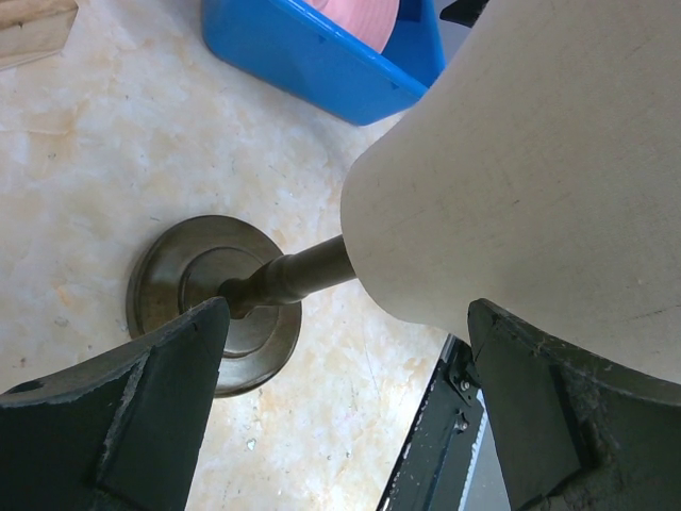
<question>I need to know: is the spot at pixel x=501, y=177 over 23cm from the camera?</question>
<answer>no</answer>
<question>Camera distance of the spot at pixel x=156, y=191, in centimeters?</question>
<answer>around 35.1cm</answer>
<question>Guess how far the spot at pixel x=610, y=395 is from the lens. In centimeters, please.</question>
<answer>around 6.9cm</answer>
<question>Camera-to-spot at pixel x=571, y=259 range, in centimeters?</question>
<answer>around 11.8cm</answer>
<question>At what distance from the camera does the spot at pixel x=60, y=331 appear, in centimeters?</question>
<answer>around 27.7cm</answer>
